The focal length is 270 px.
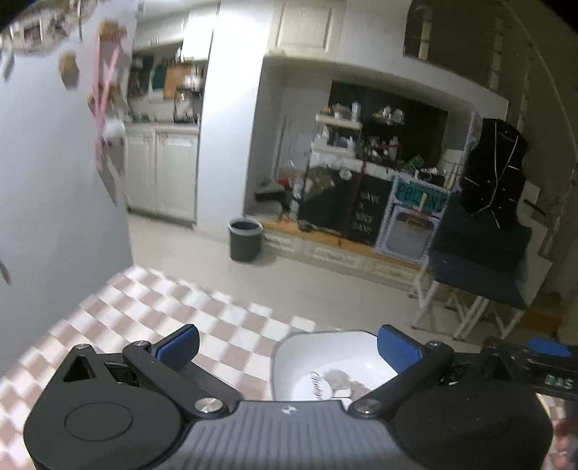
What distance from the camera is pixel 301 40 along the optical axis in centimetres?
124.0

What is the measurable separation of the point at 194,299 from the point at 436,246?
1.646 meters

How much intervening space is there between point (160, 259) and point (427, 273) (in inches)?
75.22

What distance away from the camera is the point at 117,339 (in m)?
0.349

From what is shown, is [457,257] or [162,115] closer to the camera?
[457,257]

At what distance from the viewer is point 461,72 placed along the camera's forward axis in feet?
3.571

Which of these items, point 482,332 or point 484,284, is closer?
point 484,284

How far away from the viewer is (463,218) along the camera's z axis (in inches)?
57.81

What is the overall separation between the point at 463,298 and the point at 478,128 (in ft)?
3.841

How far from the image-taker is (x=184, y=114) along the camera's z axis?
2014 mm

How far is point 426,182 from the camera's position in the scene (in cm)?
152.3

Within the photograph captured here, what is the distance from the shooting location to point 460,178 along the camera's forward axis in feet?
4.570

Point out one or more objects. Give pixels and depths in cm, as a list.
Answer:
- dark waste bin (245, 240): 182.5 cm
- desk (151, 307): 42.4 cm
- black vest (493, 173): 127.2 cm
- white bowl (325, 364): 38.8 cm

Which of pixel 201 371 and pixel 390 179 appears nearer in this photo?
pixel 201 371

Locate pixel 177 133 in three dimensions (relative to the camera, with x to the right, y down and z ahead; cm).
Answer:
(-84.9, -101.0, 178.4)

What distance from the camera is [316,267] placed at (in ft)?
6.553

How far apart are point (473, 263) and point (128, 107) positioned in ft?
11.297

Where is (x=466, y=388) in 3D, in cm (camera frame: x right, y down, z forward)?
(5.0, 3.4, 5.7)
